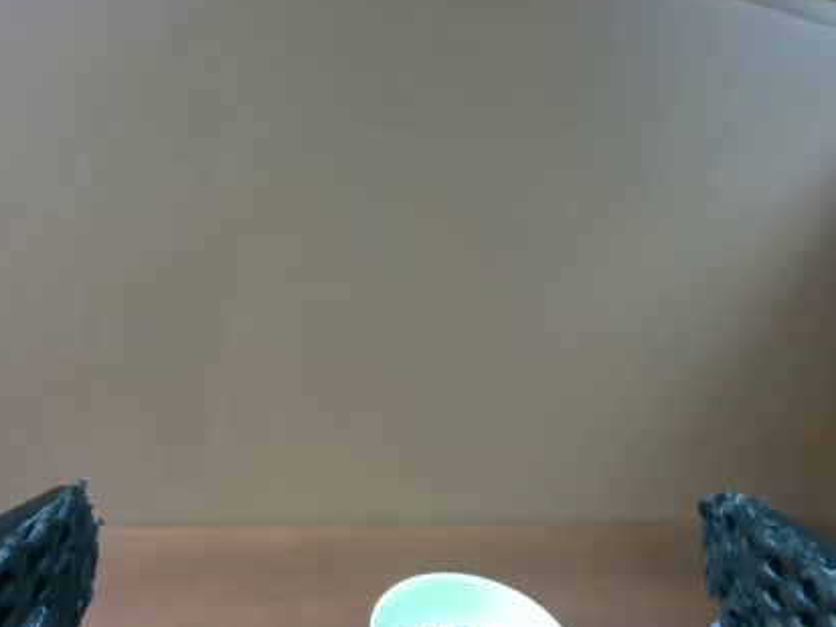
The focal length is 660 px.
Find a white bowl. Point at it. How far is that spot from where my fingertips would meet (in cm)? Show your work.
Where the fingertips would meet: at (411, 526), depth ~ 9.5 cm
White bowl: at (444, 601), depth ~ 59.3 cm
Ahead = object depth - fingertip depth = 59.3 - 9.5 = 49.8 cm
Right of the fingertips ~ 2.5 cm
Down from the fingertips ~ 24.5 cm
Total distance = sqrt(ahead**2 + right**2 + down**2) = sqrt(49.8**2 + 2.5**2 + 24.5**2) = 55.6 cm
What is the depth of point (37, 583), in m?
0.081
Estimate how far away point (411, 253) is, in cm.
77.8
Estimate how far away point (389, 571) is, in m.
0.768
